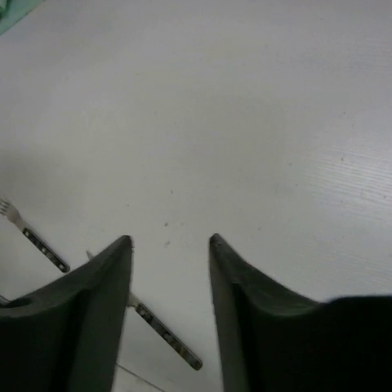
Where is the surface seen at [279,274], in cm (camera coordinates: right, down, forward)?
(10.0, 9.4, 39.3)

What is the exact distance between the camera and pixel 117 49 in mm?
547

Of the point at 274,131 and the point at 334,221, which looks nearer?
the point at 334,221

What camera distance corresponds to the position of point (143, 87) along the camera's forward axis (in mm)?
512

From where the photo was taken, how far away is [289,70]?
1.436ft

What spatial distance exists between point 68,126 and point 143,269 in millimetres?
287

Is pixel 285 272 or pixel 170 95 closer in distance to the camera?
pixel 285 272

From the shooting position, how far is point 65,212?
51.8 centimetres

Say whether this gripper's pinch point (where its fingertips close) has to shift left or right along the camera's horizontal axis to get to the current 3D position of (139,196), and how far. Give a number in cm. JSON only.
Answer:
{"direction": "left", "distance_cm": 7.3}

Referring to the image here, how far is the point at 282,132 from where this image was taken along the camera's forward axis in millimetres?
424

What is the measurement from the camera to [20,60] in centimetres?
62.8

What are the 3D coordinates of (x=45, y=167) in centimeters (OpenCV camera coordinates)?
(-26.4, -4.9, 55.1)

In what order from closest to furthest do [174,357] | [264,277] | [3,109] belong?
[264,277]
[174,357]
[3,109]

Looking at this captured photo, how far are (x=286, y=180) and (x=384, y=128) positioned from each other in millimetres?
125

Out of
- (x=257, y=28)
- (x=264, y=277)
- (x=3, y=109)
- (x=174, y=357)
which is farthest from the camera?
(x=3, y=109)

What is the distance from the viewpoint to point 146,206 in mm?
471

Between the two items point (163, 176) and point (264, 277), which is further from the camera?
point (163, 176)

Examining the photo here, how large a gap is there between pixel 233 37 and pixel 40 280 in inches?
19.03

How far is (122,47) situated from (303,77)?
306 mm

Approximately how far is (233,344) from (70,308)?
37 millimetres

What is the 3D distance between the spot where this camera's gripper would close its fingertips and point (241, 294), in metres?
0.073

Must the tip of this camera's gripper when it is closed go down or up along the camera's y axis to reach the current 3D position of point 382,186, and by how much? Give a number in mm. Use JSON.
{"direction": "up", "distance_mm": 31}

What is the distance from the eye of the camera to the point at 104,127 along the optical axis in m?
0.524

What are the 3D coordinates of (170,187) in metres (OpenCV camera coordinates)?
(-0.037, -0.012, 0.463)

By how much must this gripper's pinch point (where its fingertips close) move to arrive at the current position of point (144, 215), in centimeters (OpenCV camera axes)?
(-6.3, 0.8, 32.1)

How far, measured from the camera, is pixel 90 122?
535 millimetres

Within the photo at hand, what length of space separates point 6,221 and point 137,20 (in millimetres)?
420
